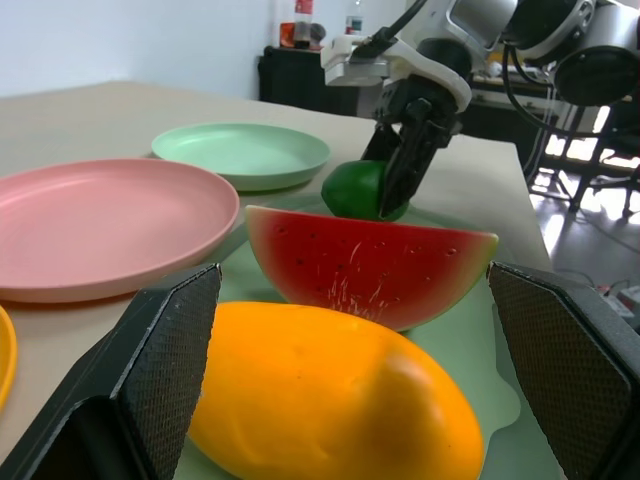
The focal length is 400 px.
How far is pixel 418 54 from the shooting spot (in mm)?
271

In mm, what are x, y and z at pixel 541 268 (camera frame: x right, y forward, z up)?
(168, 297, -21)

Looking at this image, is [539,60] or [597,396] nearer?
[597,396]

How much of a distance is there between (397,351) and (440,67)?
0.224 metres

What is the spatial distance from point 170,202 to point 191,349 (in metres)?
0.278

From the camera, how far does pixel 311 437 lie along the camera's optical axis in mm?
108

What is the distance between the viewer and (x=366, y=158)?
34.4 cm

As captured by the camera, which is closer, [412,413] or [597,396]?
[597,396]

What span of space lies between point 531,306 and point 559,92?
0.320 m

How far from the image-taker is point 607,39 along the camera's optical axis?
0.290m

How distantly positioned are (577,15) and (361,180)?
202 mm

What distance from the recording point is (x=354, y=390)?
0.374 feet

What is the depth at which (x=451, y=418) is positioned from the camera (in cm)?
11.5

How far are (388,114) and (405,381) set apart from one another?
224 mm

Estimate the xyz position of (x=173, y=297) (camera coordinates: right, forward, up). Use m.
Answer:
(-0.028, 0.074, -0.011)

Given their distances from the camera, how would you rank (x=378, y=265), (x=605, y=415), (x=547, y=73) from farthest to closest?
(x=547, y=73) → (x=378, y=265) → (x=605, y=415)

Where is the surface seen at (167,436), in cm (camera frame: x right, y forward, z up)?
(-2.7, 6.8, -3.4)

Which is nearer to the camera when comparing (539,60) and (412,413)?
(412,413)

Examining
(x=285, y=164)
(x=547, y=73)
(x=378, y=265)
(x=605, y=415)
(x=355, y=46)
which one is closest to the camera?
(x=605, y=415)

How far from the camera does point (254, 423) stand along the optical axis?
112 mm

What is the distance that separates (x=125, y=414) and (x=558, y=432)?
0.243ft

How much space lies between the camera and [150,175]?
361mm

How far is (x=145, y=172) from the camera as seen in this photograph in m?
0.361
